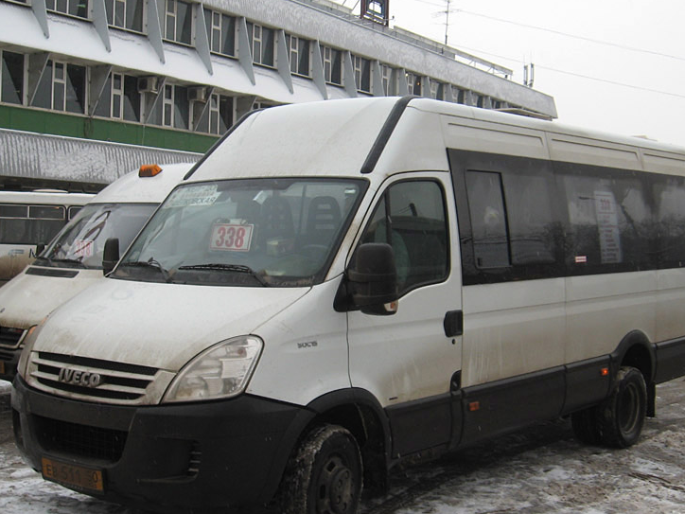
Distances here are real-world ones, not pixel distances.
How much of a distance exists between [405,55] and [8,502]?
42.9m

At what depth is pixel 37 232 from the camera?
19622 millimetres

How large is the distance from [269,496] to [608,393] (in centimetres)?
391

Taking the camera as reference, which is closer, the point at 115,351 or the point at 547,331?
the point at 115,351

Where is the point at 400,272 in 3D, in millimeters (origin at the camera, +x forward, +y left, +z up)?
(5613, -360, -93)

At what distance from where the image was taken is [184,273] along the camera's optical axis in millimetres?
5506

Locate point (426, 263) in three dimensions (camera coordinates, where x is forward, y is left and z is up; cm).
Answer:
(580, -54, -4)

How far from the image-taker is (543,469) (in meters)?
7.03

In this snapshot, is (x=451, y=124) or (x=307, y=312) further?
(x=451, y=124)

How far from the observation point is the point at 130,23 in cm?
3359

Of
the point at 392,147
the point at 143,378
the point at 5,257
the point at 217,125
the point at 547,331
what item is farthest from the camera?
the point at 217,125

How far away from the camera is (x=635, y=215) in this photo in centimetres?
823

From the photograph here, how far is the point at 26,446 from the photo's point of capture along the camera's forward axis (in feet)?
17.2

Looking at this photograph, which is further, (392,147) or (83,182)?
(83,182)

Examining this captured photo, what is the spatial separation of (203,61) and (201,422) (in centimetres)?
3324

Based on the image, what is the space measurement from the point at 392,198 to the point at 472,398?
151 centimetres

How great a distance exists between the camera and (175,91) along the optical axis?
35.9 metres

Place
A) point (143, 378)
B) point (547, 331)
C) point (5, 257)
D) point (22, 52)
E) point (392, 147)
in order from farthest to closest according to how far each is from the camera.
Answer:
point (22, 52) → point (5, 257) → point (547, 331) → point (392, 147) → point (143, 378)

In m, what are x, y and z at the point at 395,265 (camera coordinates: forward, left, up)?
(5.23, -0.30, -0.05)

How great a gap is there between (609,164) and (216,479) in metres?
4.92

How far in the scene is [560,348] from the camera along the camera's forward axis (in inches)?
277

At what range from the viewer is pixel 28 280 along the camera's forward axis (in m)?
9.66

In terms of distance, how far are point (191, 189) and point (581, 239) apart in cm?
321
